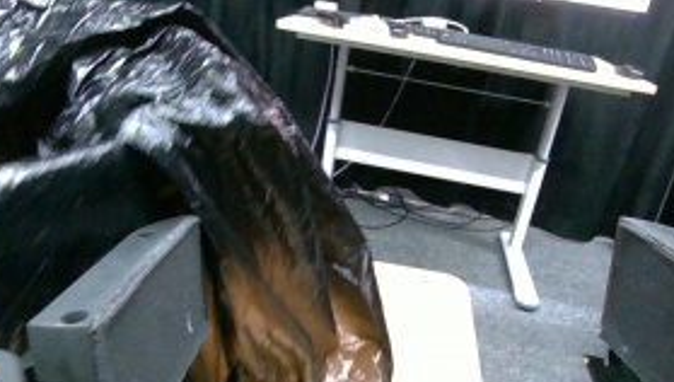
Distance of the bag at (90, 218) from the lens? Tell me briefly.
Approximately 0.2 feet.

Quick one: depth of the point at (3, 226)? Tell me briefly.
The depth is 0.2 feet.

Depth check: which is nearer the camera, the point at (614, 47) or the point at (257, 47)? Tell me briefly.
The point at (614, 47) is in front.

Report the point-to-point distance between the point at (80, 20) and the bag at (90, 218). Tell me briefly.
Roughly 0.4 feet in a straight line.

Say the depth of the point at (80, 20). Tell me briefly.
That's 0.6 feet.

